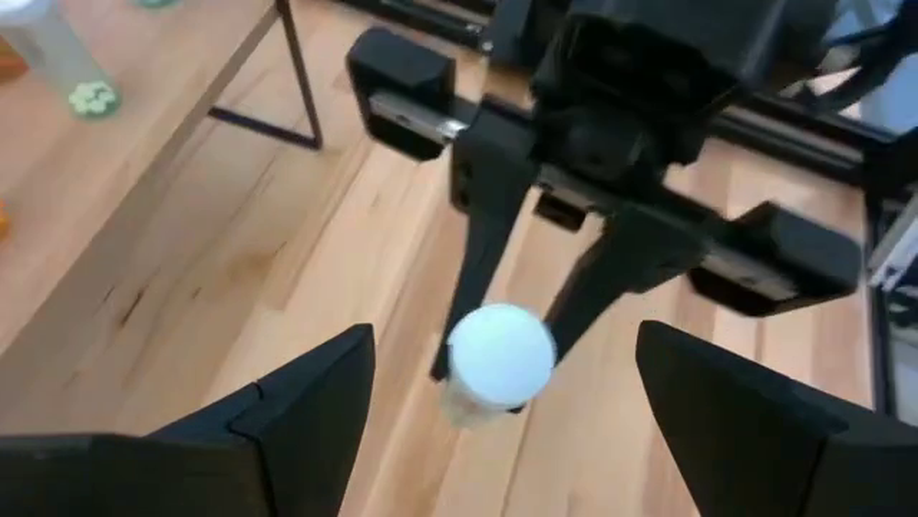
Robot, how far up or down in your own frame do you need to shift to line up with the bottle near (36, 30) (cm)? 7.9 up
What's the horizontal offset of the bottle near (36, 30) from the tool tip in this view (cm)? 18.1 left
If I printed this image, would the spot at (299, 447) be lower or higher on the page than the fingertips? Lower
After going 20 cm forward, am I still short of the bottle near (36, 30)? No
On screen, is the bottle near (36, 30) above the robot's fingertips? Yes
